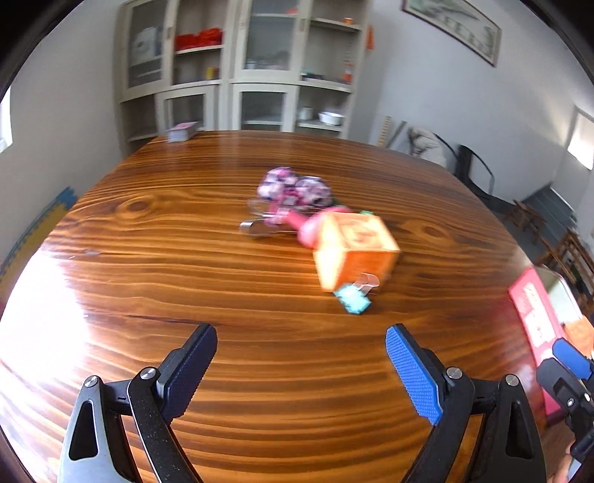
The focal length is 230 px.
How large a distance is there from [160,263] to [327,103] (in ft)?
5.913

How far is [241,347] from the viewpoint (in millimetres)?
163

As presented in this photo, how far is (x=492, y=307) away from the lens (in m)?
0.222

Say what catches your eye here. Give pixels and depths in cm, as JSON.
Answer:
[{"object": "orange box", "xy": [356, 249], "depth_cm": 18.0}, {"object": "metal clip", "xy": [256, 226], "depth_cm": 23.9}, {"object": "wooden table", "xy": [185, 279], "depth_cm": 20.0}, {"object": "small box", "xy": [182, 132], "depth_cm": 48.4}]

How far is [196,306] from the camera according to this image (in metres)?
0.182

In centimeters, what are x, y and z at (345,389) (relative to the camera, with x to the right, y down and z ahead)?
(3.3, 9.5, 14.9)

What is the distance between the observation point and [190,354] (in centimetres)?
8.0

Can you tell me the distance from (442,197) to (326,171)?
0.903 ft

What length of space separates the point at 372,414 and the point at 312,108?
184.3 cm

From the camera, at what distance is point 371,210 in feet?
1.083

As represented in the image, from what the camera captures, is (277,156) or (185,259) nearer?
(185,259)

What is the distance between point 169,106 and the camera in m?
1.097

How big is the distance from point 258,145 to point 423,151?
162.4 cm

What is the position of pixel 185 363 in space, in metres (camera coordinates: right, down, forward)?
(-0.045, 0.040, 0.074)

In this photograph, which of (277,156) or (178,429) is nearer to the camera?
(178,429)

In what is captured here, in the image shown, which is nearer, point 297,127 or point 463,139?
point 297,127

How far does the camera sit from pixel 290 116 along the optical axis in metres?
1.297

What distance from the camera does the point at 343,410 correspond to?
0.137 meters
